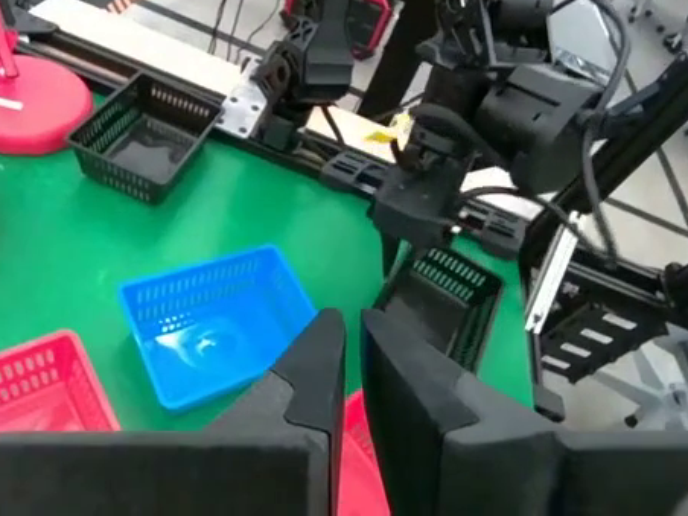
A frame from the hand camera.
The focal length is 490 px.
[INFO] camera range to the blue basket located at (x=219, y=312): 46.9 cm
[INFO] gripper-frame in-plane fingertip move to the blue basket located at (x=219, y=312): 9.1 cm to the left, 16.4 cm down
